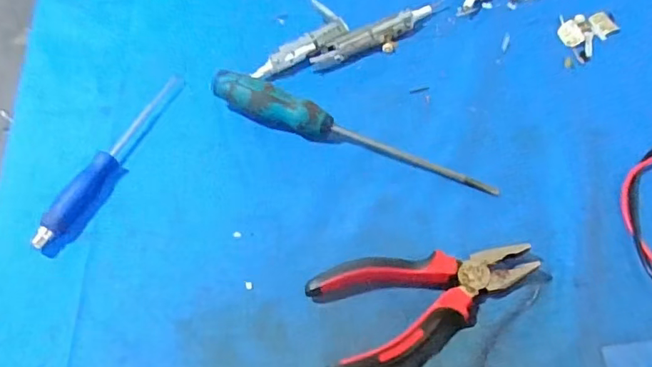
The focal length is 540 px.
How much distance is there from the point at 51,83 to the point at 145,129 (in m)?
0.116

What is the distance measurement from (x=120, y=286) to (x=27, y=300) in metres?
0.066

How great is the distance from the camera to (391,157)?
1.476 feet

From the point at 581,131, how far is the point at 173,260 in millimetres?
342

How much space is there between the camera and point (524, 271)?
37.5 cm

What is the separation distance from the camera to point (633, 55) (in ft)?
1.599

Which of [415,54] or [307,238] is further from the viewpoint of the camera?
[415,54]

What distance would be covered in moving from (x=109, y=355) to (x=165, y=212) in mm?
114

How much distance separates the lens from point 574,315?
0.366 metres

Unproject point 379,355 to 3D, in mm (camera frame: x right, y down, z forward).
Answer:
(35, 111, 350)

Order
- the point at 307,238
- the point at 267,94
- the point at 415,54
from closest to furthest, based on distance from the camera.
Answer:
the point at 307,238 < the point at 267,94 < the point at 415,54

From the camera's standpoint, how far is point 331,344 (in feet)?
1.212

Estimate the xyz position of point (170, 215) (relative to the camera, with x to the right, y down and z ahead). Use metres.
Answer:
(-0.124, 0.026, 0.433)

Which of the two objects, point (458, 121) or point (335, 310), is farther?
point (458, 121)

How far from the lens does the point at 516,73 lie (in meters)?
0.486

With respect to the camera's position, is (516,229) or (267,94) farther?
(267,94)

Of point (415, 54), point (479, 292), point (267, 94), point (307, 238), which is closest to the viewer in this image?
point (479, 292)

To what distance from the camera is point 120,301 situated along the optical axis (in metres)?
0.396

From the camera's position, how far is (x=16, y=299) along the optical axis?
0.394 metres

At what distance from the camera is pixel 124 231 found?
42.5 cm

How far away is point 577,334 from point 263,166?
0.265m

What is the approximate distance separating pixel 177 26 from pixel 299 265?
0.977ft

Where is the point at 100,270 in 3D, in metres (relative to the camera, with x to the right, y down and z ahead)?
(-0.170, 0.065, 0.409)
